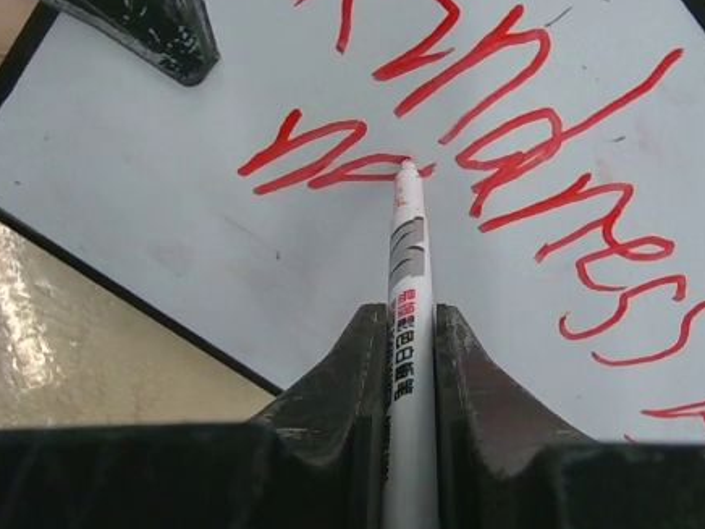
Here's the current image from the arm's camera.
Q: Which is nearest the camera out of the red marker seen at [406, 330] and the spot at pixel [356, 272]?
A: red marker seen at [406, 330]
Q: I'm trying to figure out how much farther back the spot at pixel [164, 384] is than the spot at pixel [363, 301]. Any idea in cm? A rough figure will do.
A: 5
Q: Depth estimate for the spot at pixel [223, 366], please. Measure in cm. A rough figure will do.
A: 28
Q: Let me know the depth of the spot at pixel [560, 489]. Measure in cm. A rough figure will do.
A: 4
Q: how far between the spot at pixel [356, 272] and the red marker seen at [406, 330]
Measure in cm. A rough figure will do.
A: 9
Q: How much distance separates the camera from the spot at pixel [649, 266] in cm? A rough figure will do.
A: 20
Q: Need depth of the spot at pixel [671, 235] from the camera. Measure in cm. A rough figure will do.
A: 19
